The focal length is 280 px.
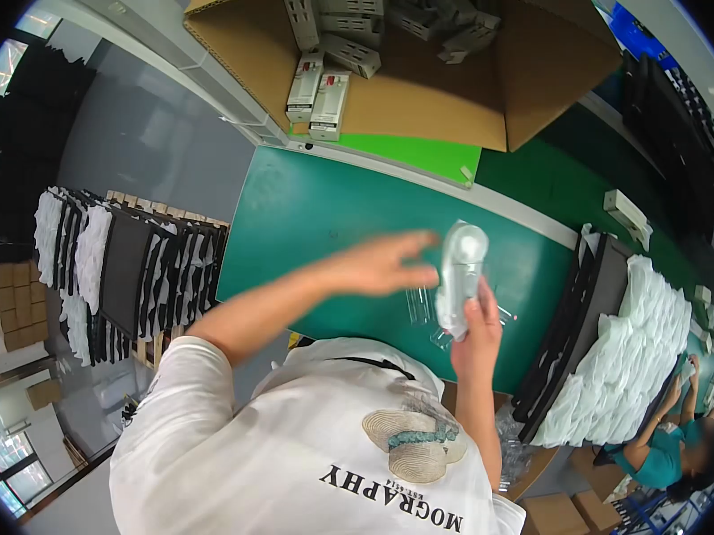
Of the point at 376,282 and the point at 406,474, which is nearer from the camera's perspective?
the point at 406,474

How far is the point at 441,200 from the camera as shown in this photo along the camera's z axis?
0.48 meters

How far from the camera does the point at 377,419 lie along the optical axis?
0.21 m

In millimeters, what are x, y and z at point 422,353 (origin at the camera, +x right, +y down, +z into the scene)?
(125, 165, 500)

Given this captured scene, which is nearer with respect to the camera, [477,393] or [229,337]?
[229,337]

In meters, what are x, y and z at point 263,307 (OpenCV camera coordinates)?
(-0.099, 0.043, 0.278)

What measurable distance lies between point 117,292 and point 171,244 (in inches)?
11.12

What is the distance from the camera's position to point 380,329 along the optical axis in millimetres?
518

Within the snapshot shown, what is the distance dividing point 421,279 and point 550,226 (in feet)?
1.32

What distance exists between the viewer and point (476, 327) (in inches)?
11.67

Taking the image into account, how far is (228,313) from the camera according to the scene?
275mm

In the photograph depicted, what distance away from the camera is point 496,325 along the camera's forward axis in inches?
11.74

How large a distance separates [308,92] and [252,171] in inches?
7.89

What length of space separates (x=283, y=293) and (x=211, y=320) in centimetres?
9.2

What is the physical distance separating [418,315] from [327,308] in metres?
0.18

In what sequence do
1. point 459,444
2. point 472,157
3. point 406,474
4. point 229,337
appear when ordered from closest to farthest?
point 406,474 < point 459,444 < point 229,337 < point 472,157

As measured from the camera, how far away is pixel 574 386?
33.6cm

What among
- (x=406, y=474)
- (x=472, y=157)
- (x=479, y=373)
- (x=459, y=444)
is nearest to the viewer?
(x=406, y=474)

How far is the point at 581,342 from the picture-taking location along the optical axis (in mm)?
355

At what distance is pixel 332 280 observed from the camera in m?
0.29

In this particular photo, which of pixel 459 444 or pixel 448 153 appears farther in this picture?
pixel 448 153

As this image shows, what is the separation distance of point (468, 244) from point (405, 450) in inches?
8.43

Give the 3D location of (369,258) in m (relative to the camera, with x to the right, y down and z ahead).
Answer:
(0.013, -0.009, 0.291)
